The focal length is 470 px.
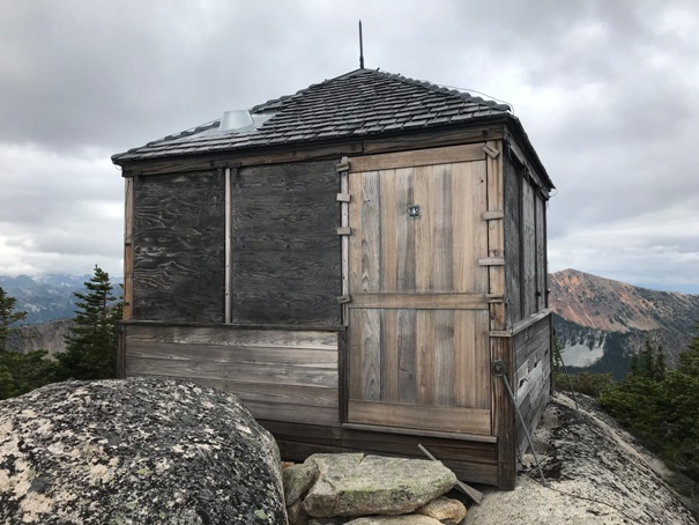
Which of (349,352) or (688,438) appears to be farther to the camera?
(688,438)

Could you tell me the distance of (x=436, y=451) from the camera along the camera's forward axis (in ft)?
22.9

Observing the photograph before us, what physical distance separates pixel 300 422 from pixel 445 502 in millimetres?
2671

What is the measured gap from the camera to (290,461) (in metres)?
7.76

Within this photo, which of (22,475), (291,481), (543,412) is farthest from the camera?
(543,412)

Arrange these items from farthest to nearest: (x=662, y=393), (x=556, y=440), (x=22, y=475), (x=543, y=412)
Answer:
(x=662, y=393) → (x=543, y=412) → (x=556, y=440) → (x=22, y=475)

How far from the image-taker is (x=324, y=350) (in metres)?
7.59

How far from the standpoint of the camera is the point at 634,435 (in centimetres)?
1363

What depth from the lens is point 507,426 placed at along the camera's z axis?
6609mm

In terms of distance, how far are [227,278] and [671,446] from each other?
1209cm

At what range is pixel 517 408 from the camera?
666 centimetres

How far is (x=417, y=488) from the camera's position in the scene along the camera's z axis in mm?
5820

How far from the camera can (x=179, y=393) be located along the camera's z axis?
17.8ft

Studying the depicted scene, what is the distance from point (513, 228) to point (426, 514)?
4.89 m

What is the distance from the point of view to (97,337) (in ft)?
83.8

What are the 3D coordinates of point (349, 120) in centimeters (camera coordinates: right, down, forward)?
(0, -243, 802)

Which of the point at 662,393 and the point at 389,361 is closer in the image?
the point at 389,361

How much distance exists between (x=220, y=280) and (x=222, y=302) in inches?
15.6

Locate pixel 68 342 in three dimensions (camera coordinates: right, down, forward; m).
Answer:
(-15.40, 4.41, 25.61)

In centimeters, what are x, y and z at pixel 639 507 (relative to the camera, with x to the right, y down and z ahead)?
(438, 369, 704)

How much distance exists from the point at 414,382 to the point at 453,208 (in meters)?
2.70

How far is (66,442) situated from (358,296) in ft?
14.4
